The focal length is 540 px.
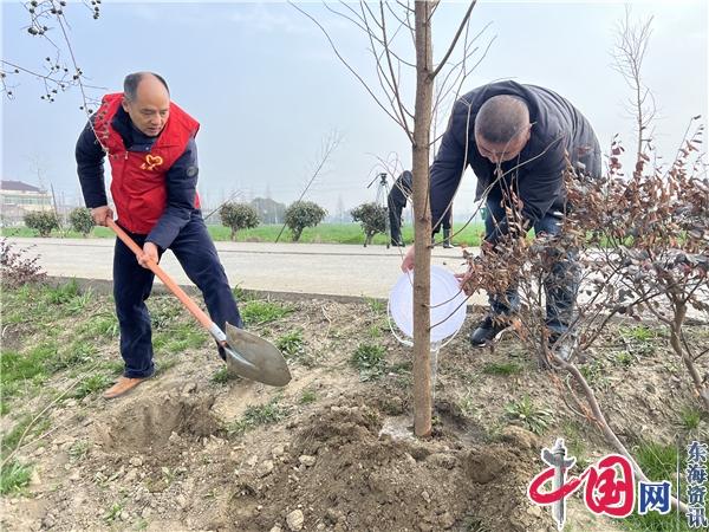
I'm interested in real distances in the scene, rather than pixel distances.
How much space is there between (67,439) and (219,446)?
94 centimetres

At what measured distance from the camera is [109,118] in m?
2.90

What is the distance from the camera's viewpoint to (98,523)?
2318mm

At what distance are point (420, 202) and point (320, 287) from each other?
9.84ft

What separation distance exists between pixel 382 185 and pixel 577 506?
356 inches

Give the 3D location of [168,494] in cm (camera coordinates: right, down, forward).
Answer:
(-84, 103, 242)

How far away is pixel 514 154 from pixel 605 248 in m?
0.92

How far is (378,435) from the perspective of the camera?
253cm

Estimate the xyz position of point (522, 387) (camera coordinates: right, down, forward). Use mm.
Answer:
(884, 636, 2811)

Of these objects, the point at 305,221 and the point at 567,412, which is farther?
the point at 305,221

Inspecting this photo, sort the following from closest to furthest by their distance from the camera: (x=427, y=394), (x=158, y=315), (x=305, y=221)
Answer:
(x=427, y=394) → (x=158, y=315) → (x=305, y=221)

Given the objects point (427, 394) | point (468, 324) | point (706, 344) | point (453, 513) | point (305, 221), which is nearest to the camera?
point (453, 513)

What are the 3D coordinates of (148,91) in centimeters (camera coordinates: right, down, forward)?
(-107, -90, 277)

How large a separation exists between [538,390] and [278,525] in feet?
4.81

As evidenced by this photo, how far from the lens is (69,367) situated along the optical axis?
13.2 feet

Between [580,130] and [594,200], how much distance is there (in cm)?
154

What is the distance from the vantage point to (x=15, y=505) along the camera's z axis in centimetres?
246

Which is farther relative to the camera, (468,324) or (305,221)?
(305,221)

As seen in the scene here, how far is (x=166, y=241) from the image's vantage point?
2.96m

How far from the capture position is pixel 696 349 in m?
2.97

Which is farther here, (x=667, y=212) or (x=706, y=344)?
(x=706, y=344)

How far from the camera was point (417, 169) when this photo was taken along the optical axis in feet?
6.99

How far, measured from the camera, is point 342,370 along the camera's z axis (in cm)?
324
